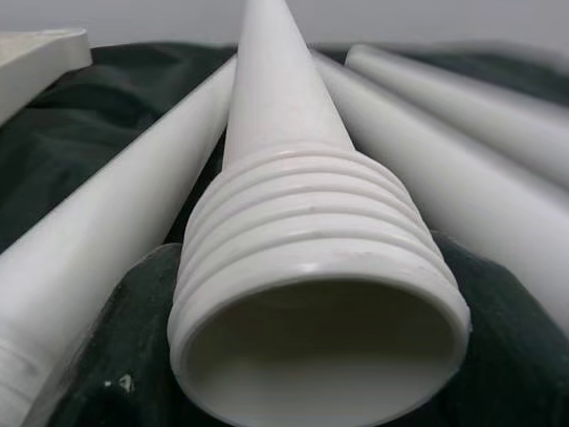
closer: the point at <208, 233> or the point at <95, 65>: The point at <208, 233>.
depth at the point at <405, 196>: 2.7 inches.
point-to-point distance the point at <405, 196>–the point at <95, 65>: 18.4 inches.
distance between the point at <59, 322> and the point at <408, 395>: 2.5 inches.
distance from the point at <284, 149> to the point at <208, 233>: 0.7 inches.
the point at <145, 267> depth: 2.8 inches.
the point at <408, 395> camera distance: 2.6 inches.
